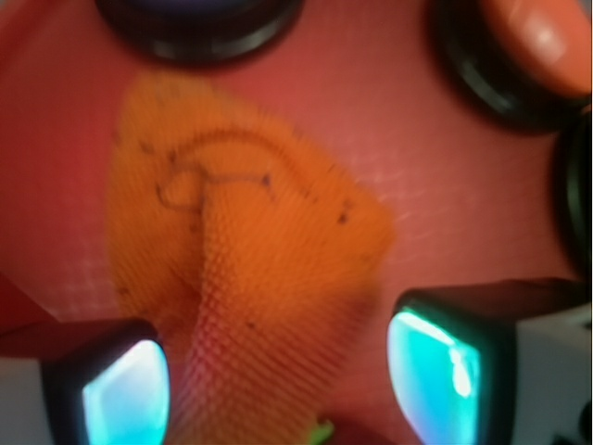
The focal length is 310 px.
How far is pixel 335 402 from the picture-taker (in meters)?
0.11

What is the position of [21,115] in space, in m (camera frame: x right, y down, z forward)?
(-0.100, -0.043, 0.108)

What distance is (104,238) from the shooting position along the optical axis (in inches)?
4.22

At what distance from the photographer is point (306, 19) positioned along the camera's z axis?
118mm

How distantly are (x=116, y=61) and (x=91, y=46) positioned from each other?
0.50 inches

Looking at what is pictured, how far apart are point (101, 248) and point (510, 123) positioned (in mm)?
171

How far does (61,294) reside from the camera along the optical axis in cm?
10.5

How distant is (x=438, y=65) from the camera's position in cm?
12.2

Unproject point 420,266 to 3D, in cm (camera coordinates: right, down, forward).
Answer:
(5.3, 1.5, 11.6)

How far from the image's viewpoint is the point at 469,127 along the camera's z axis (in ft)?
0.40

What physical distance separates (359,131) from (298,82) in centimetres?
3.0

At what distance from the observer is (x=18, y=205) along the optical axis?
10.6 cm

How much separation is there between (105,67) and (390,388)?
163mm

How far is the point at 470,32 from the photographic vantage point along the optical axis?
0.11 metres

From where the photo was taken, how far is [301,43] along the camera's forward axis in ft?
0.39

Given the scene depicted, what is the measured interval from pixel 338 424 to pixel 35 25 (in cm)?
19.7

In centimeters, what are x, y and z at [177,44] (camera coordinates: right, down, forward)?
(-3.7, -6.5, 10.6)

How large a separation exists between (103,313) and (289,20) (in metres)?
0.13
